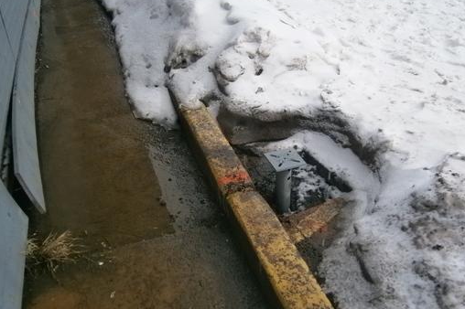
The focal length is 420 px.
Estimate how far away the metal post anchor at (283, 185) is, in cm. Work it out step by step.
Opposite edges: (274, 149), (288, 212)
True size ≈ 40.0 cm
Size in pixels = √((288 - 274)² + (212 - 149)²) = 65 px
Distance = focal length · true size / size in pixels = 420 · 40.0 / 65 = 258.5 cm
